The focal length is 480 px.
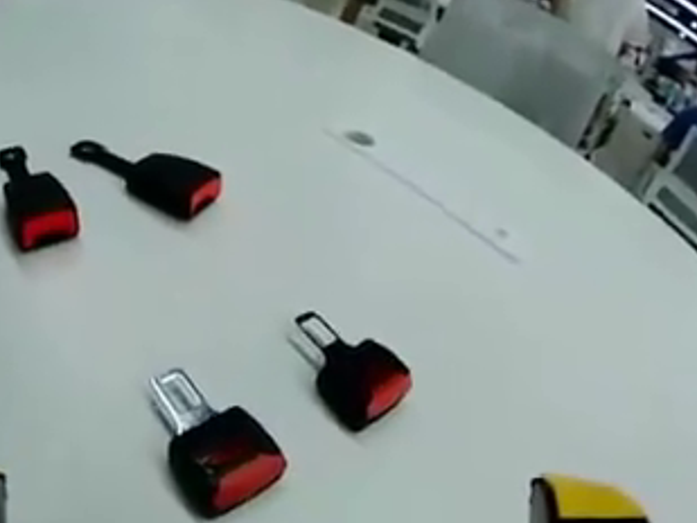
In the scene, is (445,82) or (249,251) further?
(445,82)

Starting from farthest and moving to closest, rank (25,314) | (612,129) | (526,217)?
(612,129) > (526,217) > (25,314)

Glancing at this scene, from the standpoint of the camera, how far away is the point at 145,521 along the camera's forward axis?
196 mm

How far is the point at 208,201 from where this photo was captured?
38.6cm

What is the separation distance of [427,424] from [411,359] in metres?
0.055

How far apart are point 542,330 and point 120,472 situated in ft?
1.244

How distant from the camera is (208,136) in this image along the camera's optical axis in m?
0.486

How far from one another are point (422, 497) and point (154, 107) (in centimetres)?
48.5

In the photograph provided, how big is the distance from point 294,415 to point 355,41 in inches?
38.29

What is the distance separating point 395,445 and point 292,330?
107 mm

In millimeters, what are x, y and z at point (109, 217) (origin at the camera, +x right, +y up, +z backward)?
(-188, 36, -345)

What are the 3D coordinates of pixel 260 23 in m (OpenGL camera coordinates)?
(-0.169, 0.517, -0.932)

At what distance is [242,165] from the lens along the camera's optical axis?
463 millimetres

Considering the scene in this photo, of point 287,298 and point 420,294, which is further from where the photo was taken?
point 420,294

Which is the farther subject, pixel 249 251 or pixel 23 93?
pixel 23 93

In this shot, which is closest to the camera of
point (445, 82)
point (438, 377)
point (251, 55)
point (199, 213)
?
point (438, 377)

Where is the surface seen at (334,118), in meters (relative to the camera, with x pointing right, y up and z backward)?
(-0.014, 0.193, -0.628)

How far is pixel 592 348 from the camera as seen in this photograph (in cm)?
44.5

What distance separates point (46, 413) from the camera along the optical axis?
8.42 inches

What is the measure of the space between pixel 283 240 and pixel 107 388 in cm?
19.7

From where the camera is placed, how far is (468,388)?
34.4cm

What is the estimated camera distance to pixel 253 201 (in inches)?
16.62

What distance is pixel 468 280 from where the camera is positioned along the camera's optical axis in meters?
0.446
